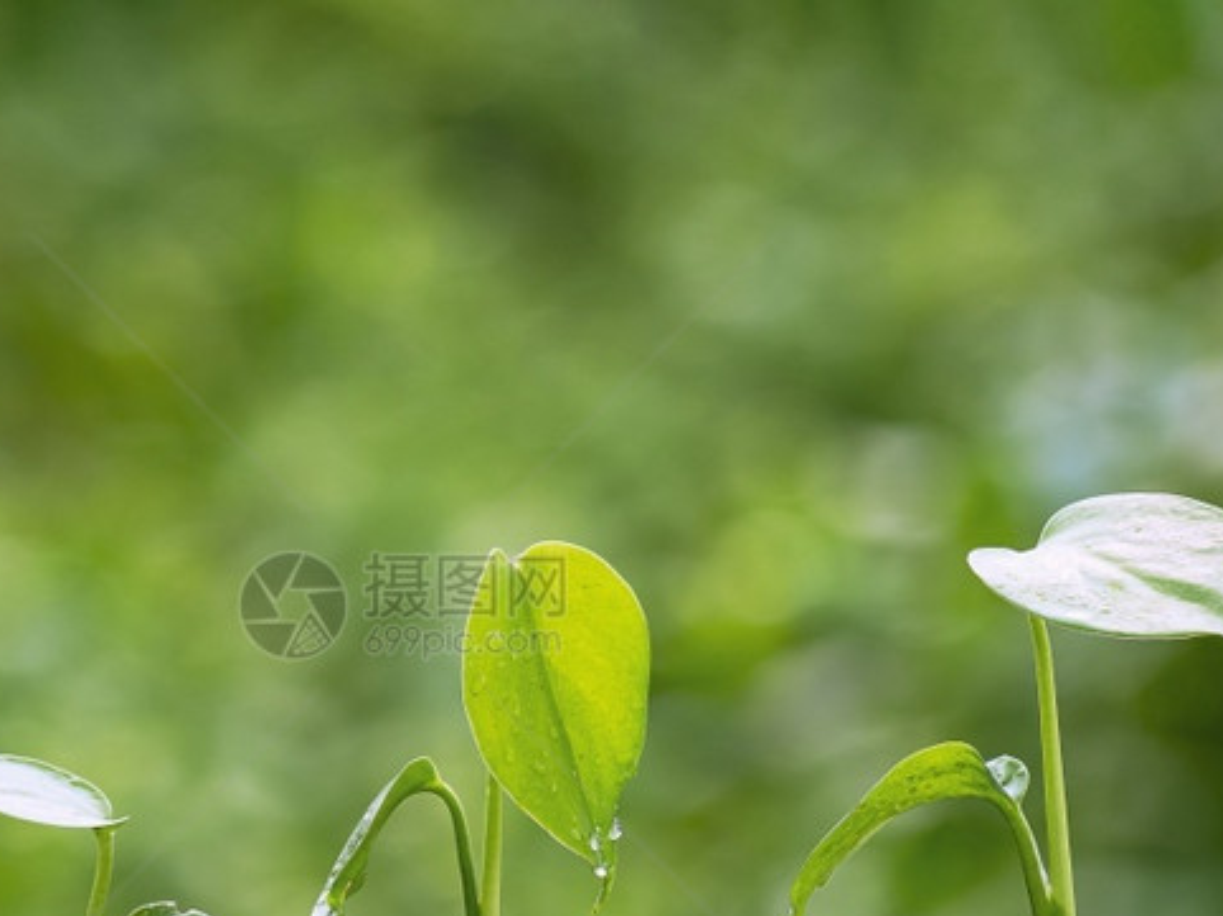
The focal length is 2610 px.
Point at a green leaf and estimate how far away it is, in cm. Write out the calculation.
Location: (559, 691)
Edge pixels: (539, 544), (602, 894)
Apparent span = sqrt((602 - 539)^2 + (894 - 544)^2) = 356 px
Physical span: about 4.0 cm
Distance = focal length * physical span / apparent span = 2610 * 4.0 / 356 = 29.3 cm
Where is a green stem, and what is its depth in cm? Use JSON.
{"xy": [1059, 838], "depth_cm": 30.4}
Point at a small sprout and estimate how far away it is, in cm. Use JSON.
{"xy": [1084, 595], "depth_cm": 27.5}
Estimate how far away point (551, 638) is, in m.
0.296
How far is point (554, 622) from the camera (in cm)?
29.5
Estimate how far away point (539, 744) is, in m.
0.294
